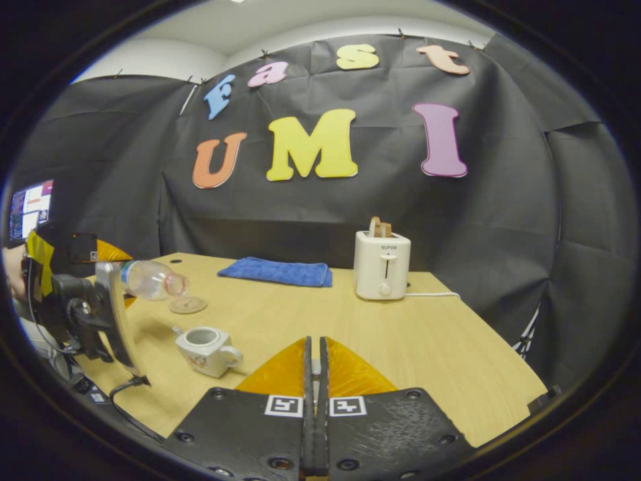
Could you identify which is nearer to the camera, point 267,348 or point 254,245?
point 267,348

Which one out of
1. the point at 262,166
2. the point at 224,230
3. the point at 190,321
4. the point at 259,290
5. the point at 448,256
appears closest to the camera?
the point at 190,321

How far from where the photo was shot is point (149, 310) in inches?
13.10

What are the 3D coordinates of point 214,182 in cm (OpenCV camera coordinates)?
(-49.8, -31.0, 87.3)

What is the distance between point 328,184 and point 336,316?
0.50 metres

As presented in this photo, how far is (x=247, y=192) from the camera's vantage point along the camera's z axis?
0.82m

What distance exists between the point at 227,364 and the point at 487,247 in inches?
29.57

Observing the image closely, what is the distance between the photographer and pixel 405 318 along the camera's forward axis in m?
0.38

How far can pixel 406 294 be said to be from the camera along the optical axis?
19.86 inches

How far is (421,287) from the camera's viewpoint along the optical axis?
551mm

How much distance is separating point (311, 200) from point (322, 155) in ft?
0.62

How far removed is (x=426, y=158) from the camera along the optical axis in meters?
0.56

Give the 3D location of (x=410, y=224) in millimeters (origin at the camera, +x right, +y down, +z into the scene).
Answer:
(289, -61, 640)

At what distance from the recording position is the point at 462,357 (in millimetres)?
220

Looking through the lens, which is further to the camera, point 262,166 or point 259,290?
point 262,166

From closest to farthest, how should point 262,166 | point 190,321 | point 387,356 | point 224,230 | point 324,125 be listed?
point 387,356, point 190,321, point 324,125, point 262,166, point 224,230

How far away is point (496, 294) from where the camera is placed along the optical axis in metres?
0.51

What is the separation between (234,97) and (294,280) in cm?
113.4

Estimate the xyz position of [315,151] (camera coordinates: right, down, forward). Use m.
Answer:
(-0.018, -0.366, 0.714)

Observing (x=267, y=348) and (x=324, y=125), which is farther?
(x=324, y=125)

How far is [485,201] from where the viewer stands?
509 mm

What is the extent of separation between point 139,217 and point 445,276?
1499 mm

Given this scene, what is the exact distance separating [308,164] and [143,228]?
100.4 centimetres
